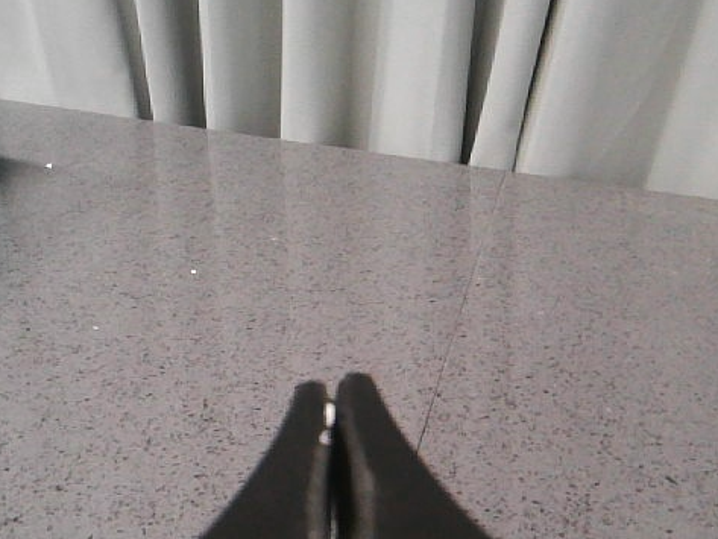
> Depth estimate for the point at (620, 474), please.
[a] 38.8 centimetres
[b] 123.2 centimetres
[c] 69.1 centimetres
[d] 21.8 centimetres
[a] 38.8 centimetres
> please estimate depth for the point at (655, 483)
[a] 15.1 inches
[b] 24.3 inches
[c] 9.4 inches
[a] 15.1 inches
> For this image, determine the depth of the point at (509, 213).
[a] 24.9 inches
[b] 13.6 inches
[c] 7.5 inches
[a] 24.9 inches
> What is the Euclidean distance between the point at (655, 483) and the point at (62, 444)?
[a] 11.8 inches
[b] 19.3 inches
[a] 11.8 inches
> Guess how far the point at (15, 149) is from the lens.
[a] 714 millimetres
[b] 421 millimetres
[a] 714 millimetres
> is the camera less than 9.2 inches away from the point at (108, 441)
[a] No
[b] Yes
[a] No
